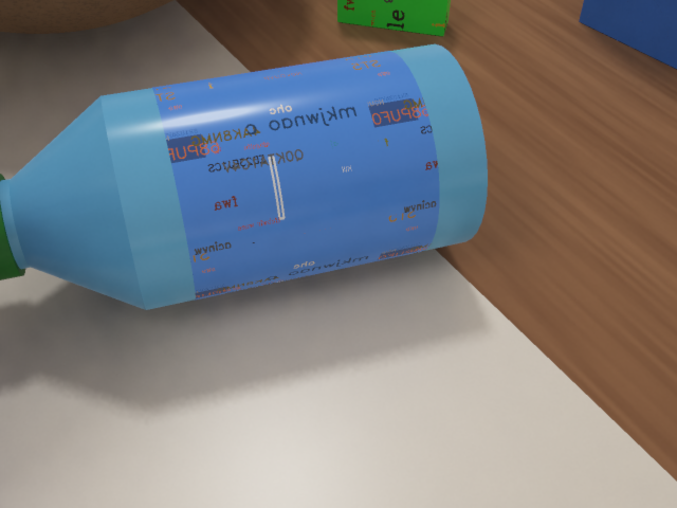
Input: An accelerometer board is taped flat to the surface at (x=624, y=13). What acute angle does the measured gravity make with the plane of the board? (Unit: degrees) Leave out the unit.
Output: 0
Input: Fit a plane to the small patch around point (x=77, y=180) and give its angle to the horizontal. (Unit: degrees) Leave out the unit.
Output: 44
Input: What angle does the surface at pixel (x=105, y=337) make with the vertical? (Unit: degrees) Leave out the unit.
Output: 90
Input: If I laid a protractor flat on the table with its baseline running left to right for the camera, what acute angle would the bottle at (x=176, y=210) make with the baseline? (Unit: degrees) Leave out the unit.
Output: 17
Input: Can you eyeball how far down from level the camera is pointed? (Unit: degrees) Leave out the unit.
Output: 45
